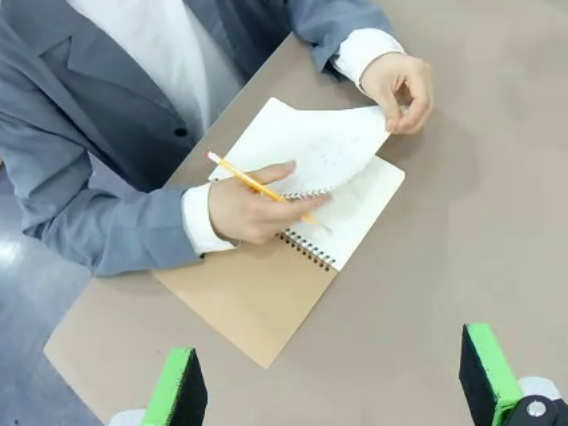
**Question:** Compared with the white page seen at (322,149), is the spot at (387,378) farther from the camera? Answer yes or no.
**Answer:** no

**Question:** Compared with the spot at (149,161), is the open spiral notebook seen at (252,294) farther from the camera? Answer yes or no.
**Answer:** no

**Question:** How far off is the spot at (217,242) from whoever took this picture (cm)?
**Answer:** about 55.1cm

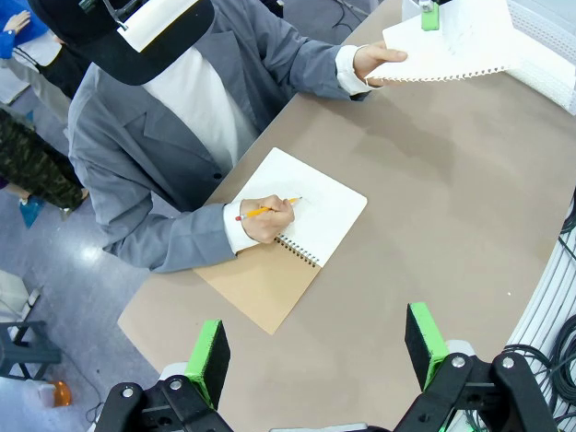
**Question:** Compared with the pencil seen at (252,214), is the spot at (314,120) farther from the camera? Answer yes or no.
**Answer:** yes

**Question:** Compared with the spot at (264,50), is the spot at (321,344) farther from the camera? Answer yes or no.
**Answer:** no

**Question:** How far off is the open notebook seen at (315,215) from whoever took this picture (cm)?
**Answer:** about 57.7cm

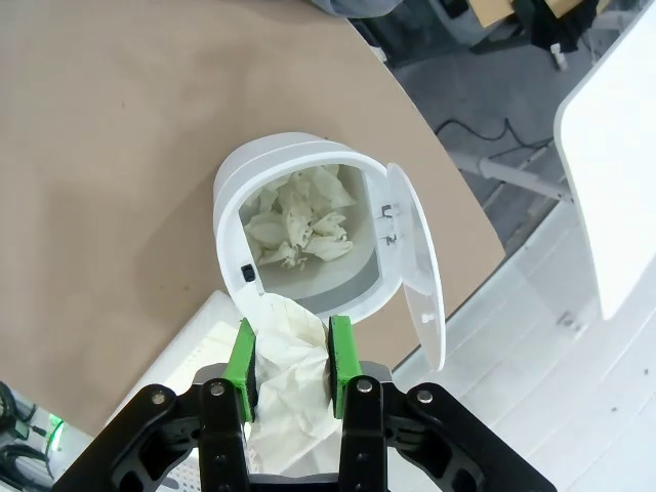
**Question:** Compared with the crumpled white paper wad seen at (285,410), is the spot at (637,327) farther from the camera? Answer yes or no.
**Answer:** yes

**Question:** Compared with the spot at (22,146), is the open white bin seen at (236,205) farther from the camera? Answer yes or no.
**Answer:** no

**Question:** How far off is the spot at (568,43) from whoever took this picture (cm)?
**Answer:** about 83.3cm

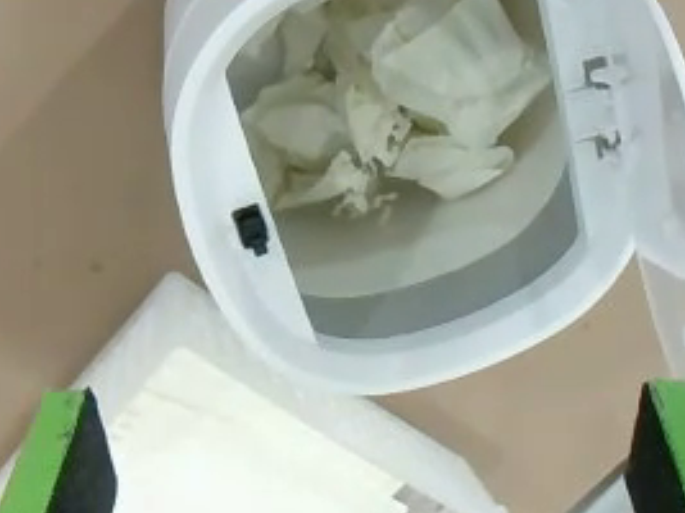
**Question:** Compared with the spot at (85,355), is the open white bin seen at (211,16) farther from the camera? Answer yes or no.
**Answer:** no

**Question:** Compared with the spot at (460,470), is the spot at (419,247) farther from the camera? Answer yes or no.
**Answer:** no

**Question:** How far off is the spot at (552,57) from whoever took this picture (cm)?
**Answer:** about 25.2cm

